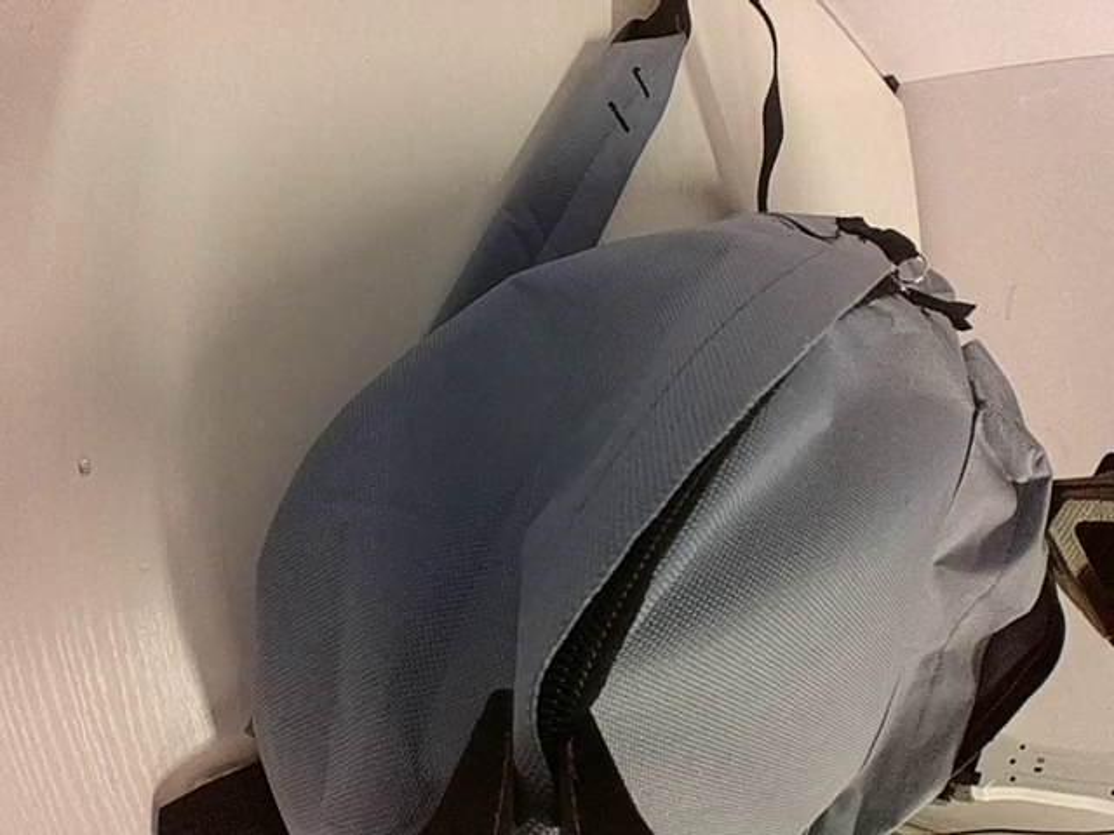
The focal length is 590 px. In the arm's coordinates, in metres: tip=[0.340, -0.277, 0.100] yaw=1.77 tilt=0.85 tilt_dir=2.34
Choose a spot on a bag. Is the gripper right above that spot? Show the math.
Bag: at (418, 522)
Going straight down, the gripper lands at: (320, 574)
Error right in the image ≈ 0.000 m
Error up in the image ≈ 0.027 m
Image right, in the arm's axes = (cos(yaw), sin(yaw)) = (cos(1.77), sin(1.77)) = (-0.198, 0.980)
Image up, in the arm's axes = (-sin(yaw), cos(yaw)) = (-0.980, -0.198)
Move = error right · image right + error up · image up = 0.000 · (-0.198, 0.980) + 0.027 · (-0.980, -0.198) = (-0.026, -0.005) m
Target = tip + move = (0.340, -0.277) + (-0.026, -0.005) = (0.314, -0.282) m
Length of the move = √((-0.026)² + (-0.005)²) = 0.026 m
Lined up (within 0.02 m)? 0.026 ≥ 0.02, so no
